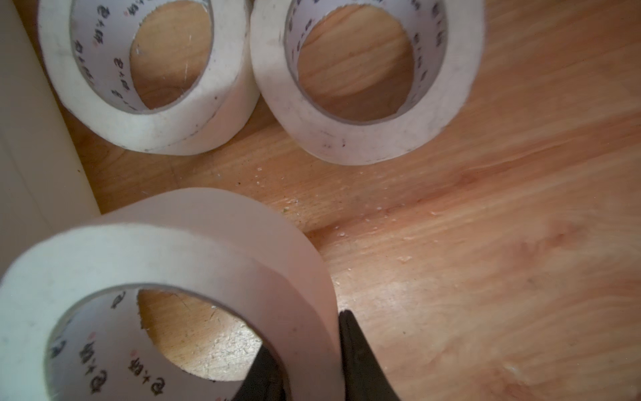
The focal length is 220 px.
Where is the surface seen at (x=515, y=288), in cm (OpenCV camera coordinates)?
(14.0, 5.9, 15.5)

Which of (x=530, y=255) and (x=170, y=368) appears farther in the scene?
(x=530, y=255)

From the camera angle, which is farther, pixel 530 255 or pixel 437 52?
pixel 530 255

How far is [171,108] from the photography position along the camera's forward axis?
0.400 ft

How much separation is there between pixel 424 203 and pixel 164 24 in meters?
0.212

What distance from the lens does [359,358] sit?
0.068 metres

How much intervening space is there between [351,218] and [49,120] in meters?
0.204

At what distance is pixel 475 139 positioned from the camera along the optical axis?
0.149 meters

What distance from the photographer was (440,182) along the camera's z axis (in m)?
0.152

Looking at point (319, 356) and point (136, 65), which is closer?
point (319, 356)

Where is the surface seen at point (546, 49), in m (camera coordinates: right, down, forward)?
(0.148, -0.087, 0.142)

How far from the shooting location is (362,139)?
0.385 feet

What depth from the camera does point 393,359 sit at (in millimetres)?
164

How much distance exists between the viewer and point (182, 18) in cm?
15.3

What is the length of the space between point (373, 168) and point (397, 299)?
89 mm

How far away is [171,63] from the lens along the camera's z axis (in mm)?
156

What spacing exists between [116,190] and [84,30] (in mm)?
93

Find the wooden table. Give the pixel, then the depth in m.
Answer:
[486,243], 0.154 m
